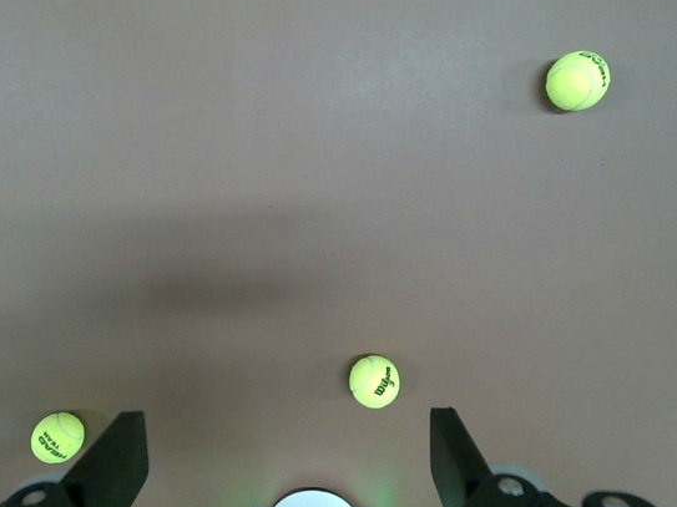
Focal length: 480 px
> depth from camera for the spot at pixel x=454, y=168
0.630 metres
> Kindly provide the distance between the spot at pixel x=473, y=127 and the spot at pixel x=461, y=234.
0.140 metres
> Find which of the spot at pixel x=473, y=127 and the spot at pixel x=600, y=436 lies farther from the camera.
the spot at pixel x=600, y=436
> Can you tell if the spot at pixel x=398, y=456 is closer to the camera than the spot at pixel x=64, y=141?
nope
> is the camera less than 0.4 metres away from the spot at pixel x=200, y=198
nope
> How far would I have to move to get from the spot at pixel x=200, y=198 to the spot at pixel x=600, y=436 in a straight line?
0.676 metres
> How much distance separates the camera from the spot at pixel x=461, y=234?
0.652 metres
> Calculate the distance from the spot at pixel x=454, y=168 to the spot at pixel x=64, y=141.
0.513 metres
